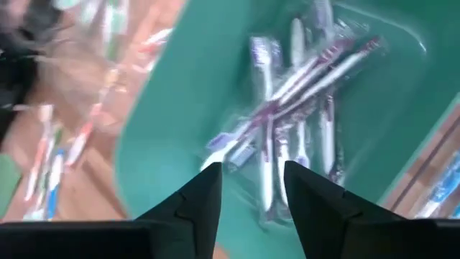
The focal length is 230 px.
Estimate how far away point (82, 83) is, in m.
0.387
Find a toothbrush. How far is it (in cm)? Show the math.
Position in the image: (47, 108)
Opposite edges: (31, 196), (47, 104)
Size in pixels = √((47 - 31)² + (196 - 104)²) = 93 px
Actual size ≈ 16.9 cm
Distance from the camera = focal length × actual size / size in pixels = 230 × 16.9 / 93 = 41.8 cm
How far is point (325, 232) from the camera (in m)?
0.068
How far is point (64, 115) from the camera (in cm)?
40.0
